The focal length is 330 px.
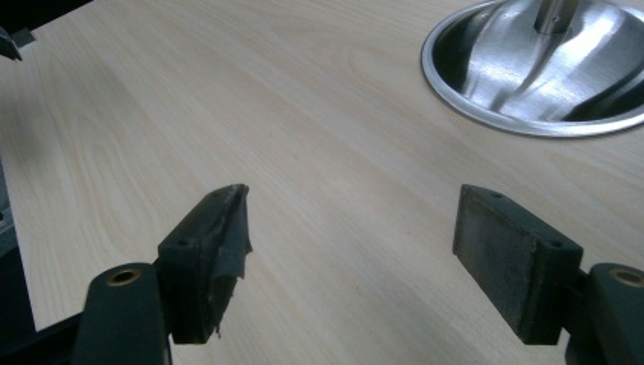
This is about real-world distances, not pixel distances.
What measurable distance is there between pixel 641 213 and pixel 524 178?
4.7 cm

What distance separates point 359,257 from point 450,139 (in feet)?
0.288

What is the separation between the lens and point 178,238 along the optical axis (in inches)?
2.71

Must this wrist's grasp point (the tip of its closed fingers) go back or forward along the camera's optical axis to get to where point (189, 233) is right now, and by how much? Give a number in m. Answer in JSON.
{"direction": "back", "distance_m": 0.042}

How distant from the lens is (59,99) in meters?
0.298

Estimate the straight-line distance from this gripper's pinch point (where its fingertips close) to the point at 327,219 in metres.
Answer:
0.064

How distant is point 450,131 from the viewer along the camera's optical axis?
0.192m

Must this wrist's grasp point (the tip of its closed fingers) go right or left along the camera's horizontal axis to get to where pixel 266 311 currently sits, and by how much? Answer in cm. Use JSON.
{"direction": "left", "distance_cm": 3.4}

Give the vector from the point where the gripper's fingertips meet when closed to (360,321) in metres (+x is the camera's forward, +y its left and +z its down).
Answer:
(0.031, -0.008, 0.054)

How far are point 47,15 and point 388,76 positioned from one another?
0.485 meters

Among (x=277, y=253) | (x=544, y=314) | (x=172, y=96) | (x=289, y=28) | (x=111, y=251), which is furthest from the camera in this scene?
(x=289, y=28)

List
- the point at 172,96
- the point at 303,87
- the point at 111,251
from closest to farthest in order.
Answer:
the point at 111,251 → the point at 303,87 → the point at 172,96

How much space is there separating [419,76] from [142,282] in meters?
0.210

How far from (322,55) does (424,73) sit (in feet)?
0.270

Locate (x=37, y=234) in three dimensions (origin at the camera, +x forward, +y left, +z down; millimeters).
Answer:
(209, 181, 34)

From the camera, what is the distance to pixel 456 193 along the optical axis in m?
0.169

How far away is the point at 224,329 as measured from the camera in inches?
5.99

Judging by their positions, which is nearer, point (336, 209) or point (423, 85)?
point (336, 209)

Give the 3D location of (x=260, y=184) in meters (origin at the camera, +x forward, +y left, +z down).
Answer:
(0.197, 0.036, 0.002)

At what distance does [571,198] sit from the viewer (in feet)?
0.511

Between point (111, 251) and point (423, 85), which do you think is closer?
point (111, 251)

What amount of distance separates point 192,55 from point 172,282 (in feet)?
0.917

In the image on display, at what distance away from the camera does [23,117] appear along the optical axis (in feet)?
0.958

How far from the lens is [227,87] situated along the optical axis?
258 mm

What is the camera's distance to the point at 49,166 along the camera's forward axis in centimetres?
24.6

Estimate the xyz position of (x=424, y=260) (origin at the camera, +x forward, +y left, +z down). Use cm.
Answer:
(15.2, -4.8, 3.6)

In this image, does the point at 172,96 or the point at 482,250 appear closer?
the point at 482,250
